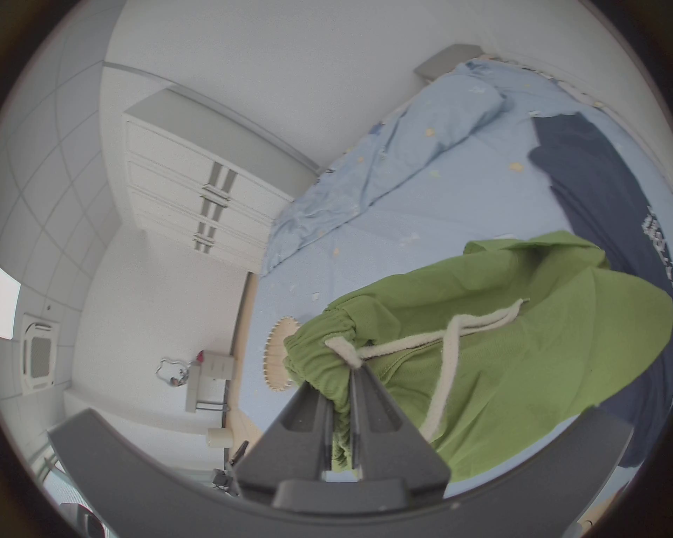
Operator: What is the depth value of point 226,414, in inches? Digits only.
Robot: 92.9
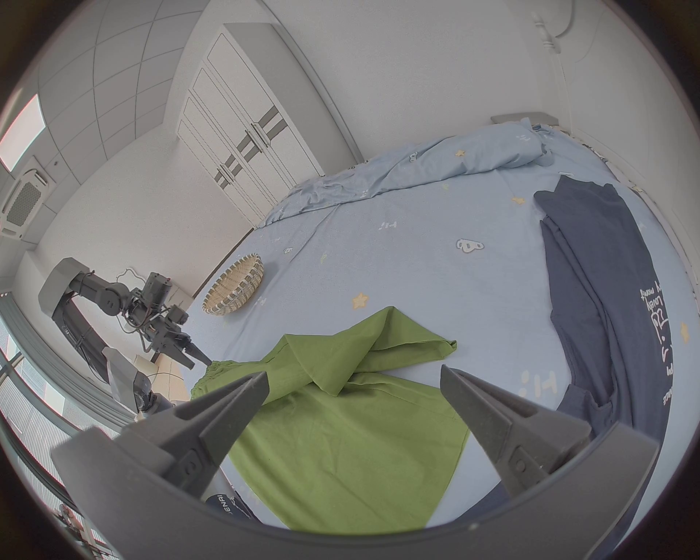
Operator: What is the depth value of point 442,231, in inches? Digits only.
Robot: 14.8
